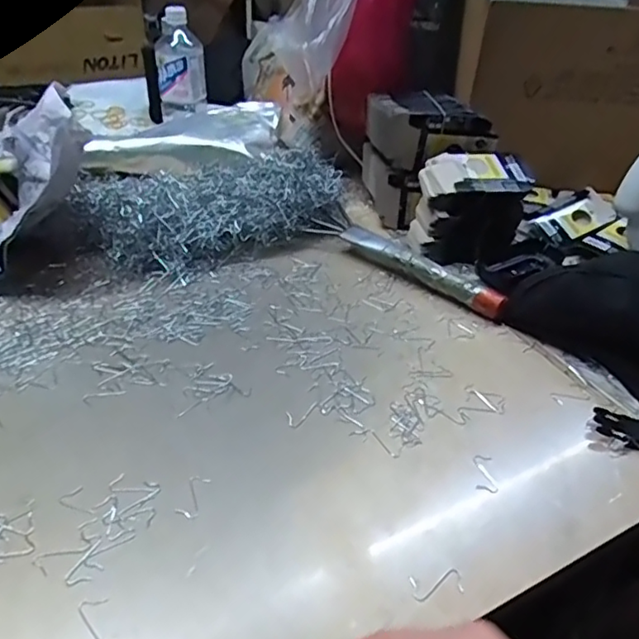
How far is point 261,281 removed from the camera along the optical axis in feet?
2.14

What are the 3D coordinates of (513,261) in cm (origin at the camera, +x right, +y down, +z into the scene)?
(23.6, -7.0, 70.0)

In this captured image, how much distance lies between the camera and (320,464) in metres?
0.45

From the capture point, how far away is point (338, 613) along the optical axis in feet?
1.20

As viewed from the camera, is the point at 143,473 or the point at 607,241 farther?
the point at 607,241

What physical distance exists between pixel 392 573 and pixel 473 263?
1.335 ft

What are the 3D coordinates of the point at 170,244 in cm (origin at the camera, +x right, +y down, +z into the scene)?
(-16.5, -8.3, 63.8)

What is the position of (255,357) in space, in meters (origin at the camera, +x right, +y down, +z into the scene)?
(-0.060, 0.036, 0.547)

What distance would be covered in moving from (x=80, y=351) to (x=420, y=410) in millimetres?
320

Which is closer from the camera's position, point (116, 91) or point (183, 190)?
point (183, 190)

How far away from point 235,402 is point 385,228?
36.4 centimetres

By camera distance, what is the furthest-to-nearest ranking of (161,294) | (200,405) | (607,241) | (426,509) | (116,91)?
(116,91)
(607,241)
(161,294)
(200,405)
(426,509)

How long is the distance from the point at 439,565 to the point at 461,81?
2.202 ft

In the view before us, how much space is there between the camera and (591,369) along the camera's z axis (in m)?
0.55

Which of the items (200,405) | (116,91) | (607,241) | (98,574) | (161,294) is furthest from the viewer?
(116,91)

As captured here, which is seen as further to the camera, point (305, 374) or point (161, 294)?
point (161, 294)

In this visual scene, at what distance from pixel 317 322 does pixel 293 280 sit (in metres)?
0.08

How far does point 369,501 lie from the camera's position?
16.80 inches

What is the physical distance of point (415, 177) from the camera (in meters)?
0.71

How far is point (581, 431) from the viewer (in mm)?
495

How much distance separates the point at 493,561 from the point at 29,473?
34.1 cm

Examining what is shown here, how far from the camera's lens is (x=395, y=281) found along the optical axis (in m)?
0.65

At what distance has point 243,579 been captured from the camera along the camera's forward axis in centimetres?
38.2
